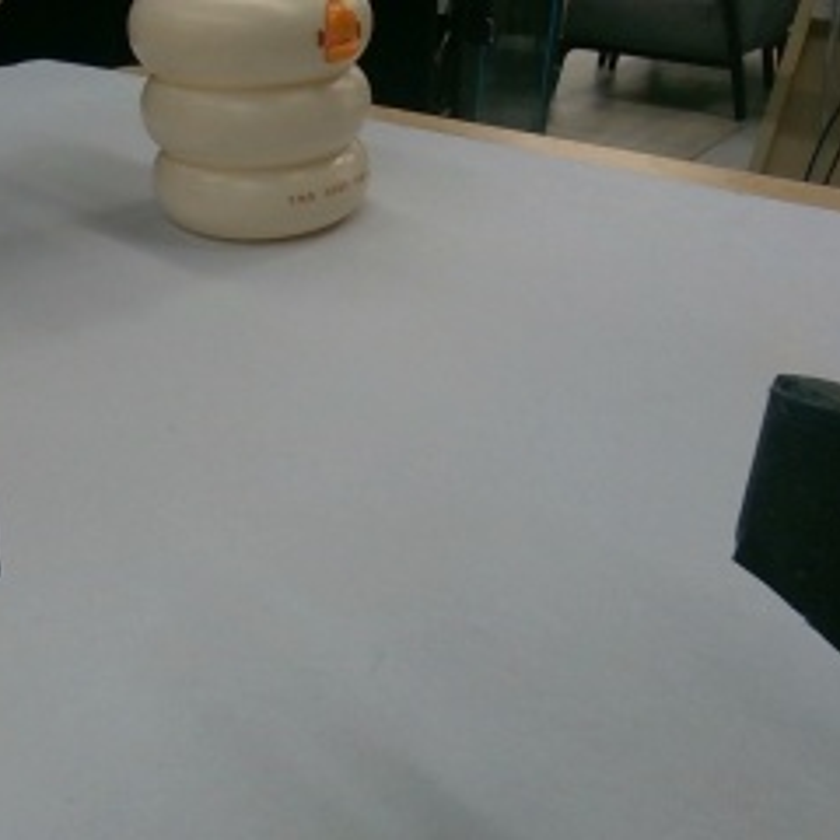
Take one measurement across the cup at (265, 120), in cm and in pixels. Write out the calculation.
Real span ≈ 9.3 cm
Edge pixels: (145, 120), (362, 120)
Span in the image = 362 − 145 = 217 px
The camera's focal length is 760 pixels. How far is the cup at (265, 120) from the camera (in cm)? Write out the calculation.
Distance = focal length × real span / span in the image = 760 × 9.3 / 217 = 32.6 cm
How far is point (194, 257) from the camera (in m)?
0.333
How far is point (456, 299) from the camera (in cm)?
29.5
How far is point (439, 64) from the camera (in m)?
1.533
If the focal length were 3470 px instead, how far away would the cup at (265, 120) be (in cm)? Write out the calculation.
Distance = focal length × real span / span in the image = 3470 × 9.3 / 217 = 148.7 cm
